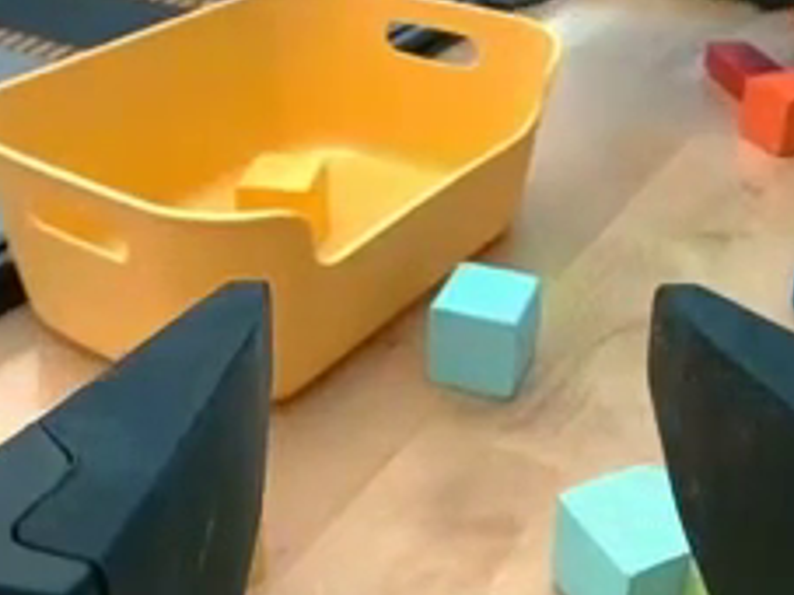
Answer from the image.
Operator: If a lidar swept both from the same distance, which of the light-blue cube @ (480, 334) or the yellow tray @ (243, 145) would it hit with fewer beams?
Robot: The light-blue cube.
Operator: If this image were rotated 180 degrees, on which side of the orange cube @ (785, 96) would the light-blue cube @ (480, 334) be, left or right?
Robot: Right.
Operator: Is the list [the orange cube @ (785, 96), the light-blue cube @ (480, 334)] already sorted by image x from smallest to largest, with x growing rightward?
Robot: No.
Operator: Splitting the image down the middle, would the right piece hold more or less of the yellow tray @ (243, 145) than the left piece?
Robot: Less.
